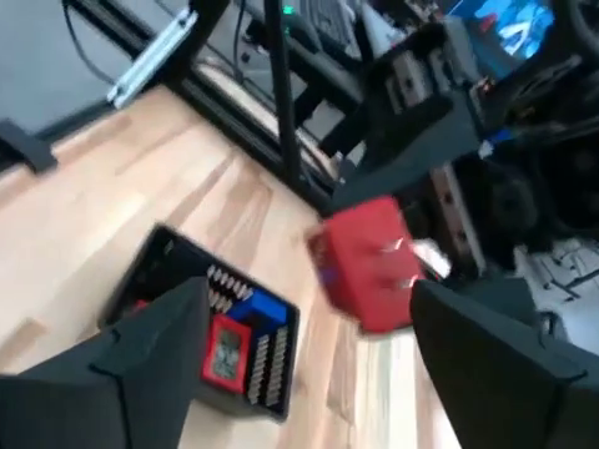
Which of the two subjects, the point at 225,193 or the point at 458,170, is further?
the point at 225,193

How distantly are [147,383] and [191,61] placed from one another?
555 millimetres

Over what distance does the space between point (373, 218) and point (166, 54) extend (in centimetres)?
44.1

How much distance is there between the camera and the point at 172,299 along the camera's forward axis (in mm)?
88

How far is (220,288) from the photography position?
14.36 inches

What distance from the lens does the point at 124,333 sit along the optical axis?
7.0 centimetres

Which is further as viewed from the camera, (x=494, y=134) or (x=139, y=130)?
(x=139, y=130)

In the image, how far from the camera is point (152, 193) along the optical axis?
1.387 feet

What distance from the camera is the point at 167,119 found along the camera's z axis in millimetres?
520

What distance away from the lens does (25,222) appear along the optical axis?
0.310 m

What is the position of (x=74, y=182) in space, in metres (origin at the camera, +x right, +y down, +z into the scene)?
(-0.210, -0.039, 0.363)

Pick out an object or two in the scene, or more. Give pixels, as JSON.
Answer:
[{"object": "basket", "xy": [217, 327]}]

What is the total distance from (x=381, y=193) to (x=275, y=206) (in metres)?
0.401

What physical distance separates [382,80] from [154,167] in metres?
0.306

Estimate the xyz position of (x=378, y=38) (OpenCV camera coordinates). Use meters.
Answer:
(0.205, -0.486, 1.071)

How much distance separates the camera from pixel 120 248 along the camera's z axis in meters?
0.355

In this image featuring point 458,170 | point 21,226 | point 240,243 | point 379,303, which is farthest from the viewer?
point 240,243

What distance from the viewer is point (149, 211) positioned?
404 millimetres
